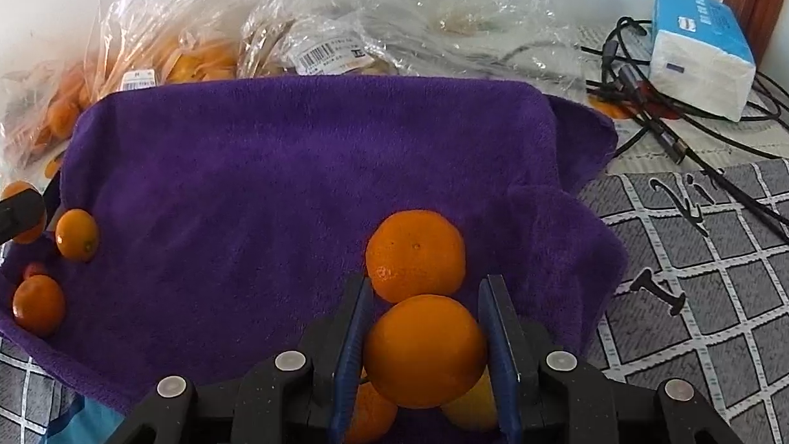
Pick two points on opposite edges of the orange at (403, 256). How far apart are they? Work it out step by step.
Actual size: about 4.0 cm
Endpoints: (365, 262), (464, 247)
Size in the image = sqrt((464 - 365)^2 + (262 - 247)^2) = 100 px
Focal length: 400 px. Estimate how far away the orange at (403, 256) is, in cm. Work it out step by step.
Depth = focal length * actual size / size in the image = 400 * 4.0 / 100 = 16.0 cm
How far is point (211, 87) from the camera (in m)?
0.239
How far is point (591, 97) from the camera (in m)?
0.276
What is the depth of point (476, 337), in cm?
9.6
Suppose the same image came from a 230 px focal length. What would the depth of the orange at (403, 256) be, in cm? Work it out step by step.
Depth = focal length * actual size / size in the image = 230 * 4.0 / 100 = 9.2 cm
